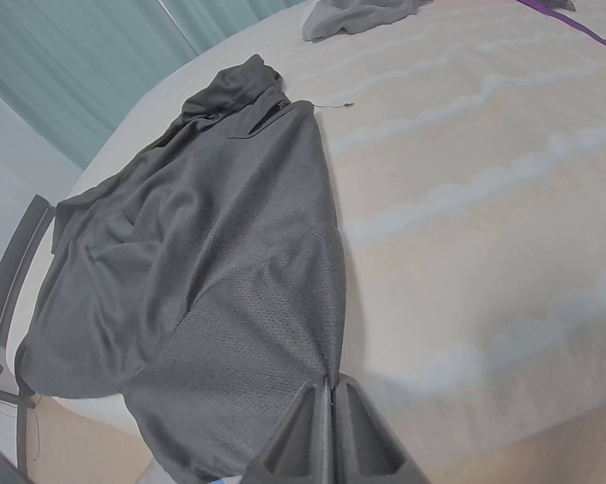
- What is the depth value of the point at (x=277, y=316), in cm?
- ~10.9 centimeters
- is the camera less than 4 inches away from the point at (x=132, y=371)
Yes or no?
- no
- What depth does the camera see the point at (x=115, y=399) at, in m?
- ~0.148 meters
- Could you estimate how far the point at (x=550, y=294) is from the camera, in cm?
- ~7.3 centimeters
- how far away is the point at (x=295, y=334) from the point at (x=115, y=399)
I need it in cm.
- ~17.3 centimeters
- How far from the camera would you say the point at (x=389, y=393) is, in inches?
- ~3.5 inches
